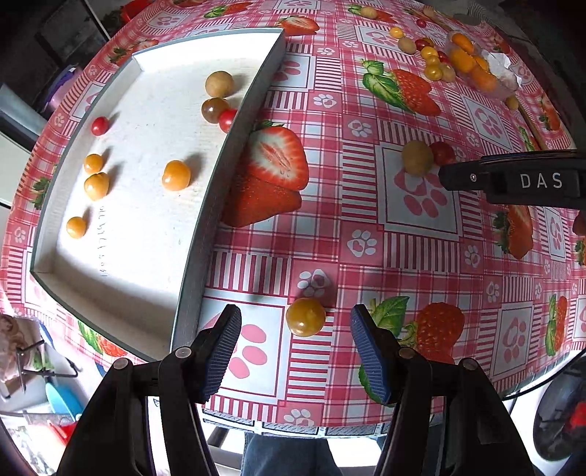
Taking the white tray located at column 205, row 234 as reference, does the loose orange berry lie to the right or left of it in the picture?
right
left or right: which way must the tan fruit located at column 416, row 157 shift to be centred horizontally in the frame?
left
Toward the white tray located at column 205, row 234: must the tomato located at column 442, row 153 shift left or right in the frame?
left
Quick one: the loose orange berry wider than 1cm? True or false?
true
